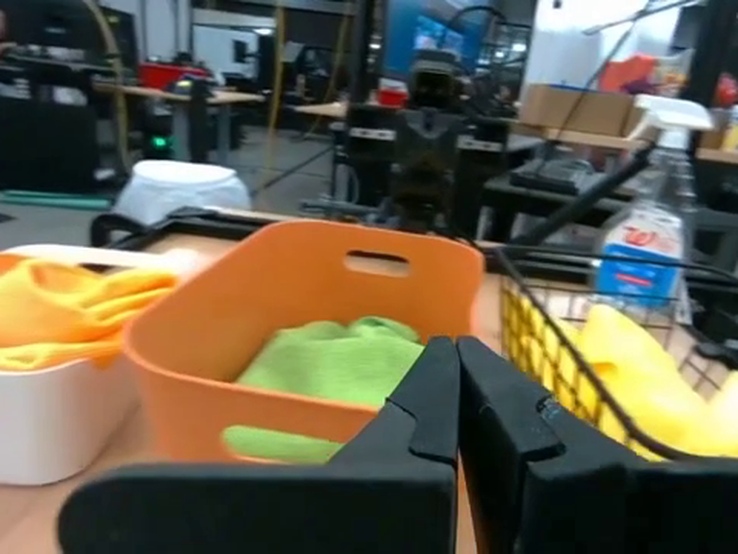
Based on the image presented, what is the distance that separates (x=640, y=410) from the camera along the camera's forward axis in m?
0.323

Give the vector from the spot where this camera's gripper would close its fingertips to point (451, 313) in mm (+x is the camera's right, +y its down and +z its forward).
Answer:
(55, 12, 331)

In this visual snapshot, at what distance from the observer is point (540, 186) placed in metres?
1.140

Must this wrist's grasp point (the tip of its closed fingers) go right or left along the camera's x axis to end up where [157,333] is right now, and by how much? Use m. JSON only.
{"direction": "left", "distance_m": 0.134}

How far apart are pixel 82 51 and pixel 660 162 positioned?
15.397 feet

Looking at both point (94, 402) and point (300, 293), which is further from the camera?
point (300, 293)

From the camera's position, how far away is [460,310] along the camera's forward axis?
1.416ft

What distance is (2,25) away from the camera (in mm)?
4039

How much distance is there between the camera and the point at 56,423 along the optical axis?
0.965ft

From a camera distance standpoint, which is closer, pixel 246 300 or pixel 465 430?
pixel 465 430

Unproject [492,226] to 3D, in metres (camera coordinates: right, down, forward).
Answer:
(0.310, -0.124, 1.227)

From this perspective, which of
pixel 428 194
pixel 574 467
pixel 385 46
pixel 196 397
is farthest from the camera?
pixel 385 46

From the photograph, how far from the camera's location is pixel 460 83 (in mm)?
576

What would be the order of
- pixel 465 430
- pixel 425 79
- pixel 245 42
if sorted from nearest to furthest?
pixel 465 430 → pixel 425 79 → pixel 245 42

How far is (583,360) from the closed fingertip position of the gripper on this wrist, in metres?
0.170

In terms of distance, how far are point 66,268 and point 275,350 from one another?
0.160 meters

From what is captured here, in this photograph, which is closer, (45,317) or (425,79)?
(45,317)

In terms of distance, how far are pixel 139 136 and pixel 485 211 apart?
3.880 m

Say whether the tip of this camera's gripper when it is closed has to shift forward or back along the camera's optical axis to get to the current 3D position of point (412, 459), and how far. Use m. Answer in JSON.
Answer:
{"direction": "back", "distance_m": 0.049}

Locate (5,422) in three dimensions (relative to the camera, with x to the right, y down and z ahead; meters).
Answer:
(-0.198, 0.079, 0.284)

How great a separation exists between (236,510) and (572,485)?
1.28 inches

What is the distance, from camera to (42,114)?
3610mm

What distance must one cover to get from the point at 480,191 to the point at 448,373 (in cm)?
115.1

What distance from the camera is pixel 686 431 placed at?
0.288 metres

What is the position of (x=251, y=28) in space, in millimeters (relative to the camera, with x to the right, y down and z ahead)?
(-1100, -2343, 4802)

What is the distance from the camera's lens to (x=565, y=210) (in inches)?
29.59

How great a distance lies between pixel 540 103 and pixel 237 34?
10.820ft
